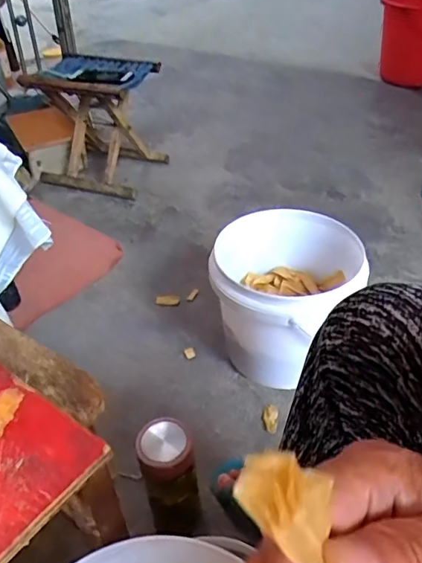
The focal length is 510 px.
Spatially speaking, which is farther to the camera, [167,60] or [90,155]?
[167,60]

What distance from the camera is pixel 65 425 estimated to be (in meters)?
0.323

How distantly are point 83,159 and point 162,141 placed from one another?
0.835 ft

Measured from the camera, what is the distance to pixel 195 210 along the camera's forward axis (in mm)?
1324

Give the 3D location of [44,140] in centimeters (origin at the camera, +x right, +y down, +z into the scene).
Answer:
(-47.0, -39.7, 141.8)

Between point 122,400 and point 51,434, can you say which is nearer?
point 51,434

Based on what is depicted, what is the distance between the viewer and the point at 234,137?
1.643 m

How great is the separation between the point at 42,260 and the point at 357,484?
128.2cm

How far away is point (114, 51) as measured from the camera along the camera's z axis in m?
2.285

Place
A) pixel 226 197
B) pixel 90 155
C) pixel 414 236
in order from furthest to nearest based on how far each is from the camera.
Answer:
pixel 90 155
pixel 226 197
pixel 414 236

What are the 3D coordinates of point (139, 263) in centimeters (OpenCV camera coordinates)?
(-16.6, -4.2, 117.2)

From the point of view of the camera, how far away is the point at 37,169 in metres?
1.419

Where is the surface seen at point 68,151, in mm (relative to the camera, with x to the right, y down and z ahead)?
(-399, -366, 1414)

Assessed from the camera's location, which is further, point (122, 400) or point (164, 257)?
point (164, 257)

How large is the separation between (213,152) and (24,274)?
66.4 cm

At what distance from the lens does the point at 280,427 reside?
0.823 meters

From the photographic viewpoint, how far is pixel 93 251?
1.325 metres

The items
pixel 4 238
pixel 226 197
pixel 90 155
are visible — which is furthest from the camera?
pixel 90 155

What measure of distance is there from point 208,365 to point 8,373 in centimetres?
59.1

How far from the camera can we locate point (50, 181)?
4.658ft

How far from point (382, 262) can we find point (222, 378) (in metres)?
0.504

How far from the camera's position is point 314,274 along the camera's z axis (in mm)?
975

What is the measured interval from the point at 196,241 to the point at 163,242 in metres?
0.081
